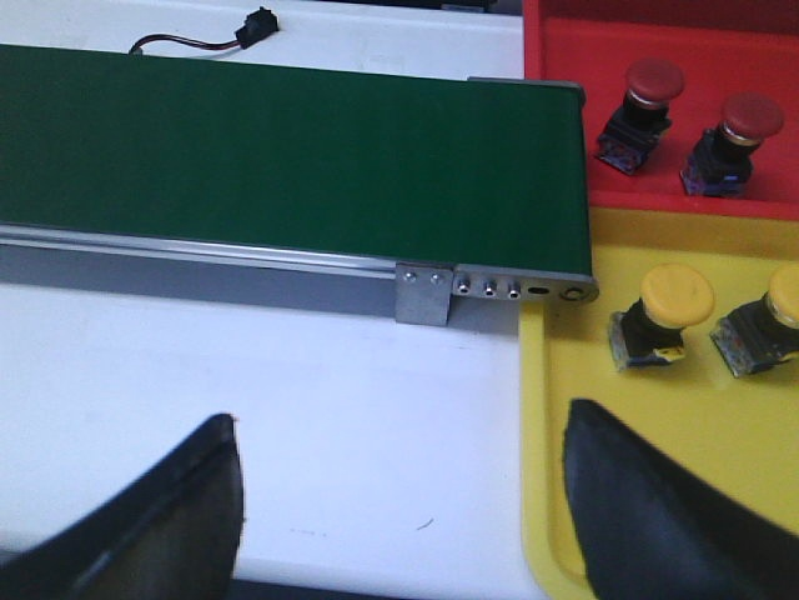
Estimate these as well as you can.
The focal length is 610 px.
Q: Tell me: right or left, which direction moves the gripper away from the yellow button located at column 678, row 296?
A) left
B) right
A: A) left
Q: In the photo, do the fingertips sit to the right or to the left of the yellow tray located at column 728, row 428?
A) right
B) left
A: B) left
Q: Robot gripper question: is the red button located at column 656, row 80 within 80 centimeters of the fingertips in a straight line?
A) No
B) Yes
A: B) Yes
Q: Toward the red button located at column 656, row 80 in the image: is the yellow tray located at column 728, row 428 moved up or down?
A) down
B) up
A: B) up
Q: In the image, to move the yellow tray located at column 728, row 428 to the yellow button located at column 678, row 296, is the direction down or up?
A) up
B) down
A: A) up
